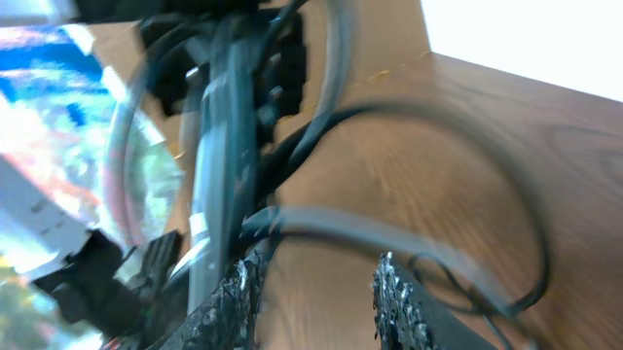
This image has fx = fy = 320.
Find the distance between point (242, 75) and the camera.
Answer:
about 15.0 cm
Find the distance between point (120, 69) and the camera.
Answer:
about 80.6 cm
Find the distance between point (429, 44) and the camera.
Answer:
about 88.5 cm
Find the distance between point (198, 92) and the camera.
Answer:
about 18.6 cm
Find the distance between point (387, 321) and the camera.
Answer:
about 7.9 cm
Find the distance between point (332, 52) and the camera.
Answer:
about 86.1 cm
